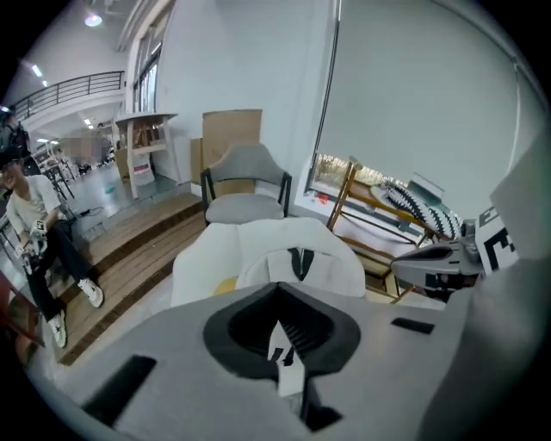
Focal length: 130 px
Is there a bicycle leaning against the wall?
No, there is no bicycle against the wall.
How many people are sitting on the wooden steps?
One person is sitting on the wooden steps.
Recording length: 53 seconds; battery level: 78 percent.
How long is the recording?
The recording is 53 seconds long.
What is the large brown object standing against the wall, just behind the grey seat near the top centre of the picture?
A cardboard box
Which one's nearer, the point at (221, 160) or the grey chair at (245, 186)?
The point at (221, 160).
